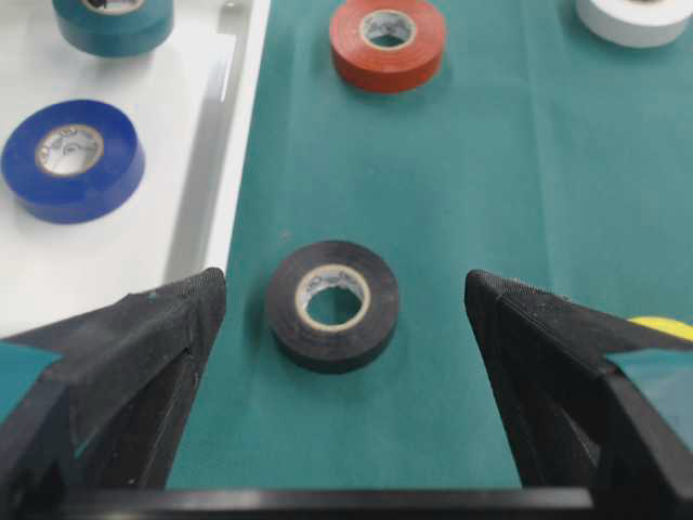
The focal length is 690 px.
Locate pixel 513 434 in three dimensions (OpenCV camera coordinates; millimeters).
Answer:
(35, 36, 135)

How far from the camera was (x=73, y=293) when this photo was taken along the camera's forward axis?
0.360 m

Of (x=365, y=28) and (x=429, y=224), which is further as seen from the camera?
(x=365, y=28)

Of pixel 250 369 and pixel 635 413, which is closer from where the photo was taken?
pixel 635 413

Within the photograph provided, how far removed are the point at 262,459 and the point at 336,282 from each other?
9.5cm

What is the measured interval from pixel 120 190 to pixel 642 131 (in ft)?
1.005

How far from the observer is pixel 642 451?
0.089 m

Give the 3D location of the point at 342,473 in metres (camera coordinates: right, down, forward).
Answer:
(0.003, 0.100, 0.313)

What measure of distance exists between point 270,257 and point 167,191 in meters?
0.075

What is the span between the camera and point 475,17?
1.526 feet

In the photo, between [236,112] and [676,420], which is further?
[236,112]

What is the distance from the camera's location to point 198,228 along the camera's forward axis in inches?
14.95

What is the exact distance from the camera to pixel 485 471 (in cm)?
31.2

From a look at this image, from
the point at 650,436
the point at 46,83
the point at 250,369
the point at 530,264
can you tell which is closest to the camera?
the point at 650,436

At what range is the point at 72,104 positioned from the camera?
0.399 meters

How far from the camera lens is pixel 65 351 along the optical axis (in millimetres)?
102

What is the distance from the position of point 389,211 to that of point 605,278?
12.0 centimetres

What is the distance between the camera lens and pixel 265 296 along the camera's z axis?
1.115ft

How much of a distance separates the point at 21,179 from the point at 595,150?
1.068 ft

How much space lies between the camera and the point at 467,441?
0.319m

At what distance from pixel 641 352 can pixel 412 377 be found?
0.237 metres

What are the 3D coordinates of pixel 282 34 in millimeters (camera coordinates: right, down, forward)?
(-36, -147, 459)

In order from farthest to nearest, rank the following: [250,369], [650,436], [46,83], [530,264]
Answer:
[46,83], [530,264], [250,369], [650,436]
